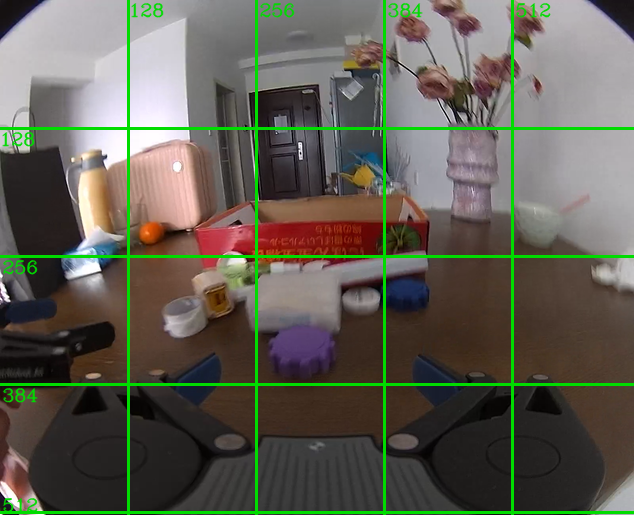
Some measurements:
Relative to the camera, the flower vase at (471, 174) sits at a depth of 0.576 m.
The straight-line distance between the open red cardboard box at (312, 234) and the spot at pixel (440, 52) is 1.405 m.
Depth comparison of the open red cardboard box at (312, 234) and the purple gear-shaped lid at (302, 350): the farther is the open red cardboard box.
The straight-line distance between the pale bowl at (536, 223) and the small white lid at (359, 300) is 0.412 m.
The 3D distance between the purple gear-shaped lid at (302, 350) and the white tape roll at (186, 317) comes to 0.128 m.
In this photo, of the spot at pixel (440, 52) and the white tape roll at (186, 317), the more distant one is the spot at pixel (440, 52).
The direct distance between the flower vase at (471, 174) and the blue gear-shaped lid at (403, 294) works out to 0.472 m.
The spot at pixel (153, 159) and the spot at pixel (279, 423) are 0.716 m apart.
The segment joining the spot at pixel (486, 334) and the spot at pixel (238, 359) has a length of 0.223 m.
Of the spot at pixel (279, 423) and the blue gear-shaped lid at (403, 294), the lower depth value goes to the spot at pixel (279, 423).
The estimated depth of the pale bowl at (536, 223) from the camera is 0.432 m.
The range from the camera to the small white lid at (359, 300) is 0.299 m.
